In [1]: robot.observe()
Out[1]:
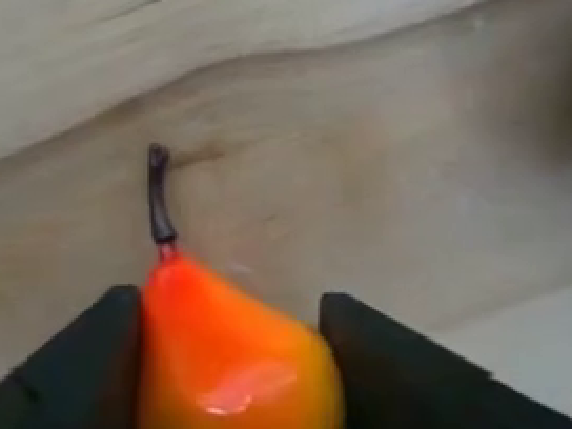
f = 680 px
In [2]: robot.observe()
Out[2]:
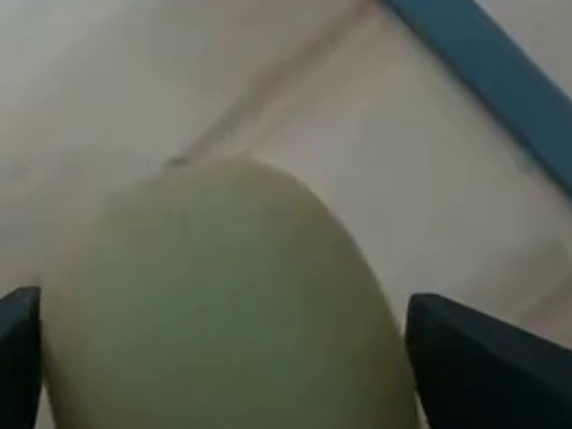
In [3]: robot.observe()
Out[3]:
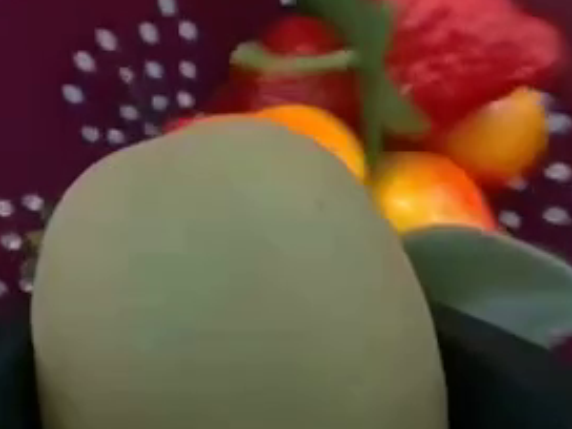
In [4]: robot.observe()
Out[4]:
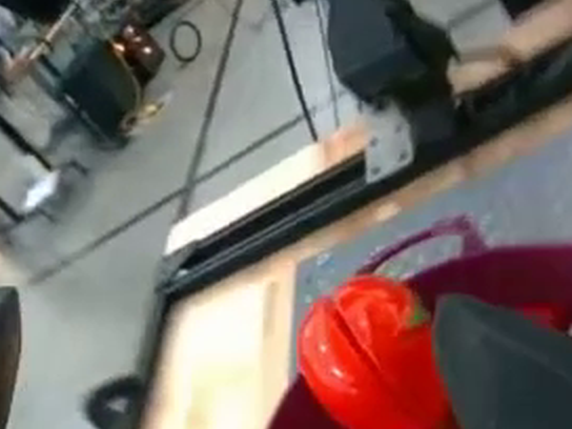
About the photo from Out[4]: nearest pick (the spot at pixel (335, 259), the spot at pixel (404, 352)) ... The spot at pixel (404, 352)
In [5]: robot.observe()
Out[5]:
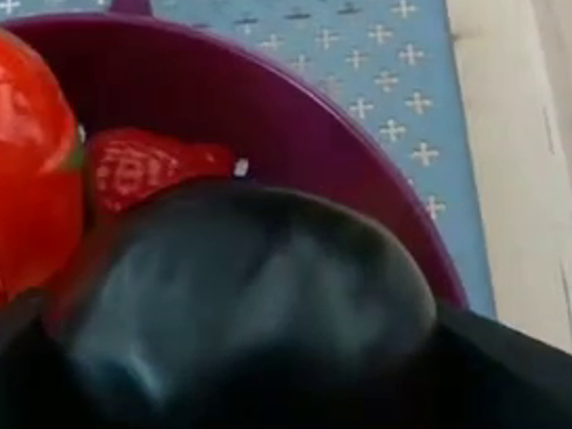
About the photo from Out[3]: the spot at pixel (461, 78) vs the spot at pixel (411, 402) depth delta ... 5cm
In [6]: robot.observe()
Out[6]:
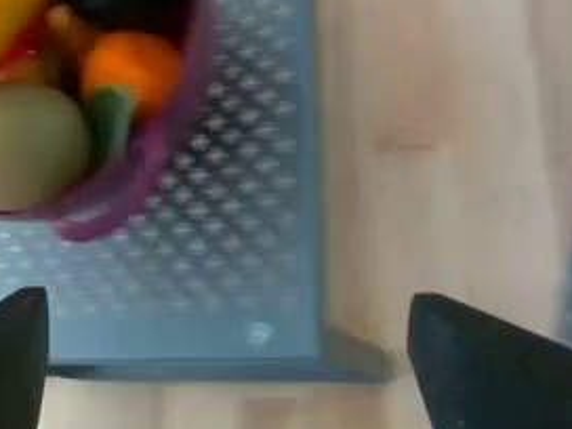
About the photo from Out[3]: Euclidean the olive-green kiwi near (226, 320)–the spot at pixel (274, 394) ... 1cm
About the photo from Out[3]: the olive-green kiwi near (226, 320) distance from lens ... 8cm
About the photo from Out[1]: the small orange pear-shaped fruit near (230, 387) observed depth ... 9cm
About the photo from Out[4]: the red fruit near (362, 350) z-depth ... 23cm
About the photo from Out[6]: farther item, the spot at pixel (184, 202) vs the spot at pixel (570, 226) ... The spot at pixel (570, 226)
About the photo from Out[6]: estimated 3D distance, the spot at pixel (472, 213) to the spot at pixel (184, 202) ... 17cm
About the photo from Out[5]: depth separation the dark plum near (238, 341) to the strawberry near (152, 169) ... 6cm
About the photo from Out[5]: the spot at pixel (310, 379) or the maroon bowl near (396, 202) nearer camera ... The spot at pixel (310, 379)
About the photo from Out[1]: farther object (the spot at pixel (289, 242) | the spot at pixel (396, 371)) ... The spot at pixel (289, 242)
